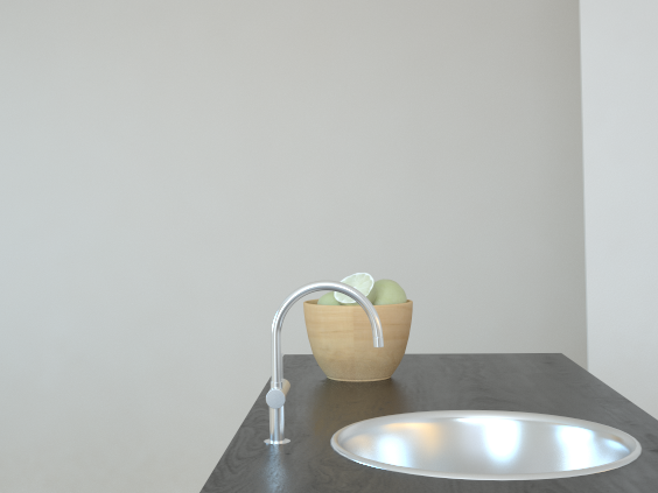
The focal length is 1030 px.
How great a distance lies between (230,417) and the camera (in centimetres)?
455

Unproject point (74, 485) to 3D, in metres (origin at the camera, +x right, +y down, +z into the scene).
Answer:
(-1.12, 1.05, 4.58)

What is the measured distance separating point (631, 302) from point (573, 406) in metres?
1.58

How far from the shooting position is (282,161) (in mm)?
4507

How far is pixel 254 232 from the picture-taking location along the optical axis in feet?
14.8

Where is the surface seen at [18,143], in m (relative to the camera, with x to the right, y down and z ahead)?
(-1.39, -0.46, 4.55)

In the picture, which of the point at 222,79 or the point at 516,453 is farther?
the point at 222,79

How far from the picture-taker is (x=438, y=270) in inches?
177

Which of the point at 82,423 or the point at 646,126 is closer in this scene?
the point at 646,126

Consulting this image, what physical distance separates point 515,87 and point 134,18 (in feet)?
5.58

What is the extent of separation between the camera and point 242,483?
1.18m

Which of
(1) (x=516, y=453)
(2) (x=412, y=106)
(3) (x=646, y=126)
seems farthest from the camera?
(2) (x=412, y=106)

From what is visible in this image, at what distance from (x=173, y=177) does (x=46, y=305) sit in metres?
0.80

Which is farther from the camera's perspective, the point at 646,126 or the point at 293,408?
the point at 646,126

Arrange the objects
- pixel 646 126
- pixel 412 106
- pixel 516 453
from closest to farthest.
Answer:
pixel 516 453 → pixel 646 126 → pixel 412 106

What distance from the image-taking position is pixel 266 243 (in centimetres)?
452

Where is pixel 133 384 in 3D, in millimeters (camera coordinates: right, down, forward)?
(-860, 604, 4560)

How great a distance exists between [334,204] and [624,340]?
5.54ft

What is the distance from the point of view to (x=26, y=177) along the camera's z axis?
455cm

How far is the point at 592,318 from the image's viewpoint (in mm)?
3128

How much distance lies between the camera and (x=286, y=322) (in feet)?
14.9

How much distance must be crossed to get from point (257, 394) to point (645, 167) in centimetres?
210

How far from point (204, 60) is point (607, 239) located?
2116mm
